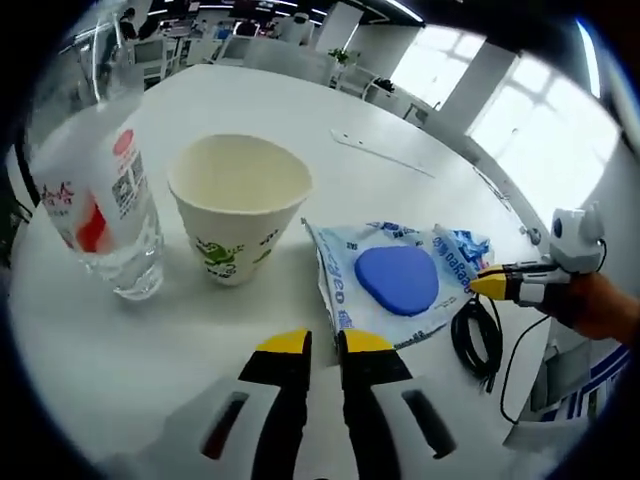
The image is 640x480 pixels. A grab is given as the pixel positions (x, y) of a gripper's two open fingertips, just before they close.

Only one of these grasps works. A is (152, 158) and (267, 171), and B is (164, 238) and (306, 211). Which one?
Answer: B

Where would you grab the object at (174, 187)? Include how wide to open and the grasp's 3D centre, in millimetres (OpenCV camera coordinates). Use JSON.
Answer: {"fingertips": [[163, 202], [309, 215]], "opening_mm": 90, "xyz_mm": [-51, -17, 110]}

